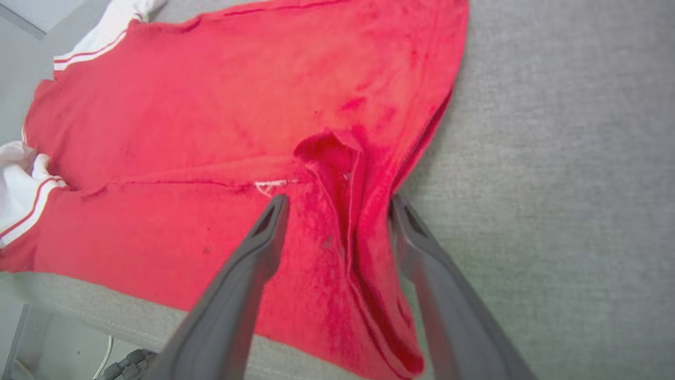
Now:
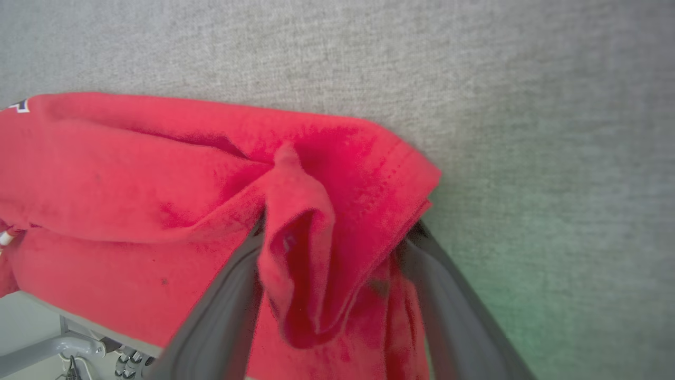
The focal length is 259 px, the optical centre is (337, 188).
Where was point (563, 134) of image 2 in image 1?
[515, 113]
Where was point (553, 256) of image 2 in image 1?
[522, 190]
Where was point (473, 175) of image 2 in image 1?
[462, 138]
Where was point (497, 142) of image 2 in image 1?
[475, 118]
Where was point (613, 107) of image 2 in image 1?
[541, 98]
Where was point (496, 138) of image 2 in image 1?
[474, 116]
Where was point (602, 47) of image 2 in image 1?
[529, 69]
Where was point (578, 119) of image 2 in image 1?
[522, 104]
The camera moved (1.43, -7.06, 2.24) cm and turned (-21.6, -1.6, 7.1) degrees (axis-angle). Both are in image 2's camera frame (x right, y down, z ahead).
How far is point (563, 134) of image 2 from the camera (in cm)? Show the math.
In image 1: (515, 113)
Lens distortion: too large to triangulate
Depth: about 7.1 cm
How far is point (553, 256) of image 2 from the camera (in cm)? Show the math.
In image 1: (522, 190)
Lens distortion: small
Without the rotation = (522, 190) rotated by (21.6, 1.6, -7.1) degrees = (543, 60)
Disparity in y = 60 - 256 = -196 px
Pixels from centre = 60 - 188 = -128 px
Depth = (focal length * move down - pixels from centre * move ahead) / disparity = (259 * (-7.06) - (-128) * 2.24) / (-196) = (-1828.54 - (-286.72)) / (-196) = -1541.82 / (-196) = 7.9 cm
